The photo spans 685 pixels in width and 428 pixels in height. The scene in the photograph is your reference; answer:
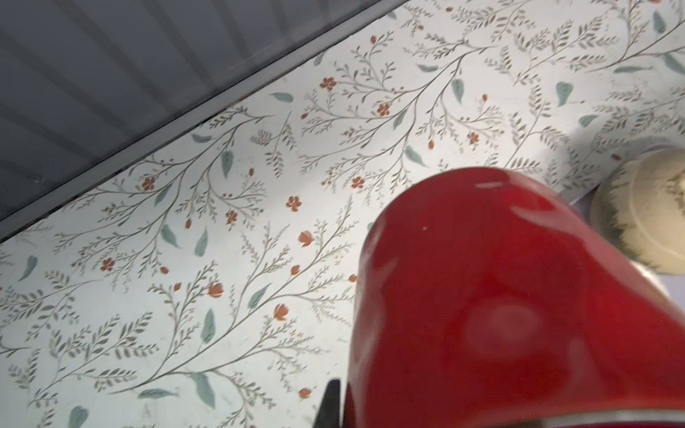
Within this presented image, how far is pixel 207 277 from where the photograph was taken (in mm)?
374

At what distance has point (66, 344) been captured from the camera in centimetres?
37.3

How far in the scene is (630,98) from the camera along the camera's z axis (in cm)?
37.1

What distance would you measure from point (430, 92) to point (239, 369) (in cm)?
34.9

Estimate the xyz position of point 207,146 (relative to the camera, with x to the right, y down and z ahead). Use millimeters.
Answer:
(-159, -75, 413)

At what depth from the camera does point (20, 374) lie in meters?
0.371

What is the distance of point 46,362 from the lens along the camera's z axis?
370mm

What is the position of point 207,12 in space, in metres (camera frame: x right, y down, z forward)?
(-0.140, -0.198, 0.360)

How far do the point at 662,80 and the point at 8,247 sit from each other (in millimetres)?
765

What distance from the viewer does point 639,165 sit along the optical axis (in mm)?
282

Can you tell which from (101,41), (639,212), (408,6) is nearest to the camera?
(639,212)

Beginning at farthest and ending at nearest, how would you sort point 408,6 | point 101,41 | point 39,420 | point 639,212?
point 408,6
point 39,420
point 101,41
point 639,212

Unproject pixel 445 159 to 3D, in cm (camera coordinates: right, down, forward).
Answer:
(11.6, -5.7, 37.8)

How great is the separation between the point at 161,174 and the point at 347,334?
275mm

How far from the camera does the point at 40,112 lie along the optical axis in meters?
0.358

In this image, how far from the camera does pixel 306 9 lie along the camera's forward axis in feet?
1.371

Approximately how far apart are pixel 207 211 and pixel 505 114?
1.159ft

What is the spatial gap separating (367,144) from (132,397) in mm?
341

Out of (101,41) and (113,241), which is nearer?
(101,41)

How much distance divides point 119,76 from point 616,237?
508 mm

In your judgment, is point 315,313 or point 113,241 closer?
point 315,313

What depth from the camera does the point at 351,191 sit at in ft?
1.249
